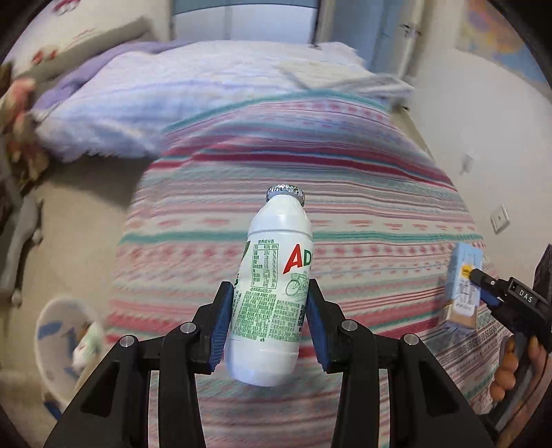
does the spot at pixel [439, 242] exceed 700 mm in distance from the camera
no
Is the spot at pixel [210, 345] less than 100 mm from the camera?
yes
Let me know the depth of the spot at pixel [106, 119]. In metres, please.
0.444 m
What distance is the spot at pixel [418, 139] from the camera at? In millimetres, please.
1288 mm
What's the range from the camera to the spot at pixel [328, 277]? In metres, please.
0.278 m
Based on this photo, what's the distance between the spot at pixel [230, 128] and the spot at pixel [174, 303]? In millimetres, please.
308 mm
